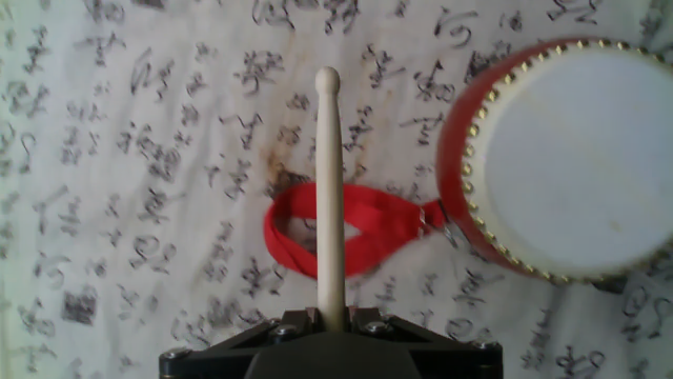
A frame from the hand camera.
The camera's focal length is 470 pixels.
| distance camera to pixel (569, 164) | 0.310 metres |
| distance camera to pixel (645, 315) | 0.430 metres |
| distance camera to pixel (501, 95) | 0.313 metres |
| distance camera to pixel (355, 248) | 0.431 metres |
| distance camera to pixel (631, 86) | 0.304 metres |
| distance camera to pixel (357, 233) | 0.435 metres |
